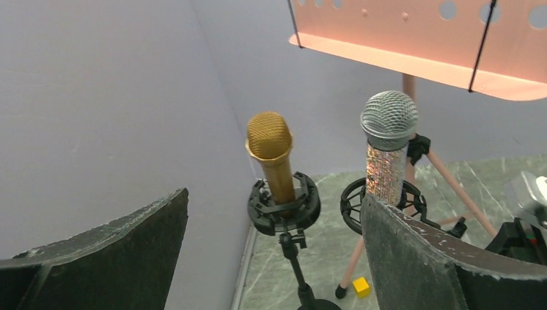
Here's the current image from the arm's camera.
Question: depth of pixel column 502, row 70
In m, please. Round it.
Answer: 0.30 m

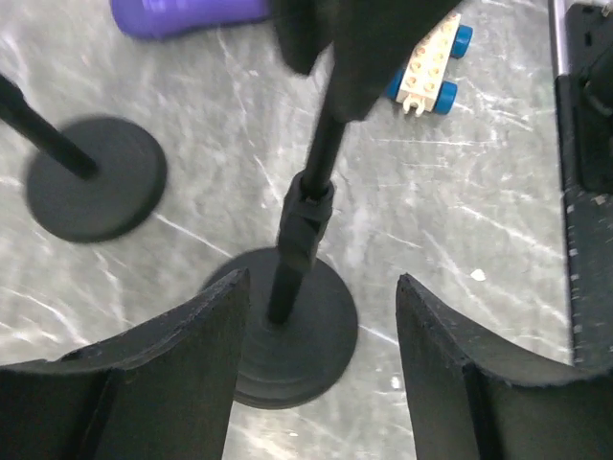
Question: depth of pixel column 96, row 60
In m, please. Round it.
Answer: 0.39 m

